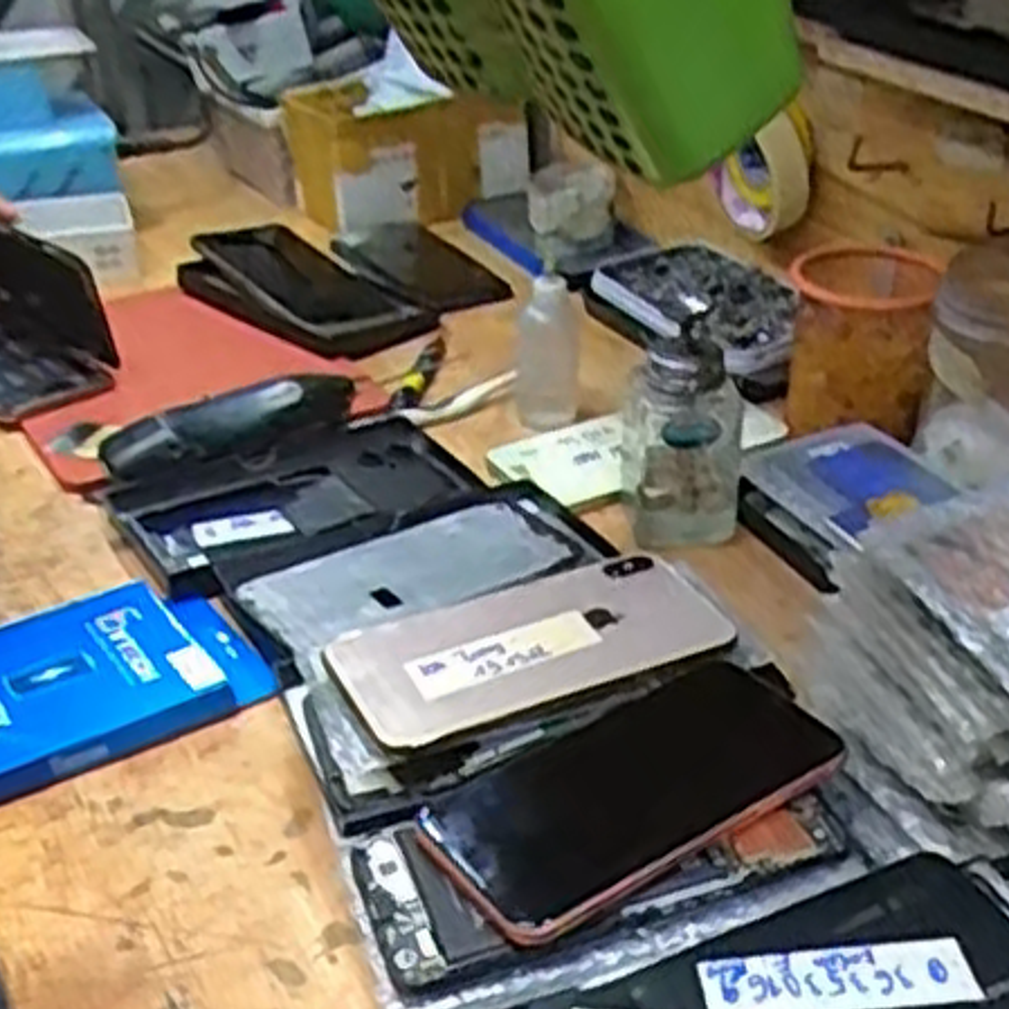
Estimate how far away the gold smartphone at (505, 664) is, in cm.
56.0
